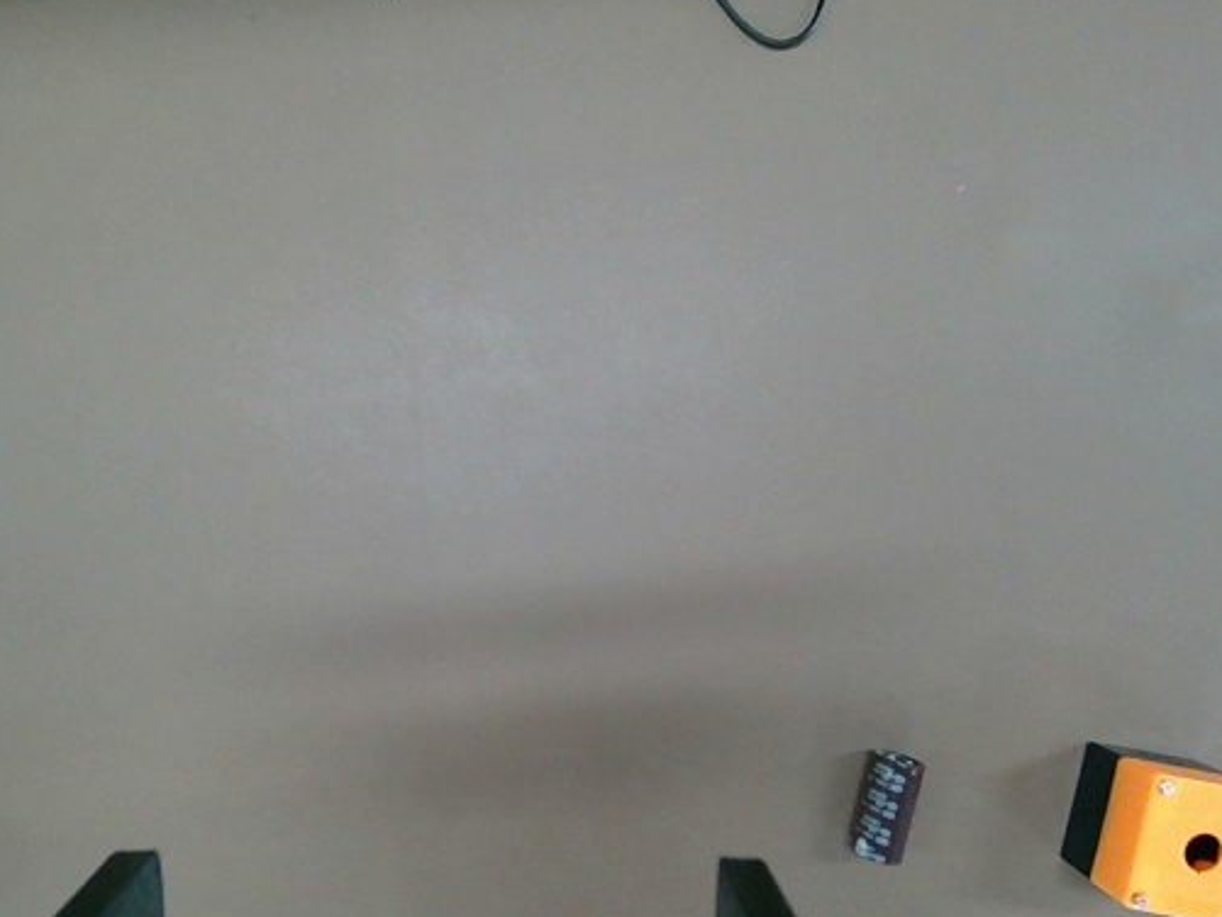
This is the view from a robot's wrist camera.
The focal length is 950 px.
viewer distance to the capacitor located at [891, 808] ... 55.2 cm
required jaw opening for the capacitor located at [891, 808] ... 3.4 cm
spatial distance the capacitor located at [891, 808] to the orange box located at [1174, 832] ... 14.9 cm
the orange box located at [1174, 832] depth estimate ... 52.0 cm
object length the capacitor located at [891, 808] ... 6.7 cm
